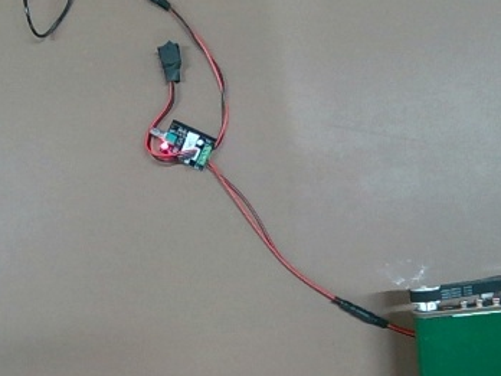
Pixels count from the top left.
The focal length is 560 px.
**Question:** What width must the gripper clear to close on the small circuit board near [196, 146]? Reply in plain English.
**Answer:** Maybe 34 mm.

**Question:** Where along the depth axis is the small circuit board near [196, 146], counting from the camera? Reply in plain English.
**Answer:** About 560 mm.

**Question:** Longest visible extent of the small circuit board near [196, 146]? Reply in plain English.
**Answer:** Around 49 mm long.

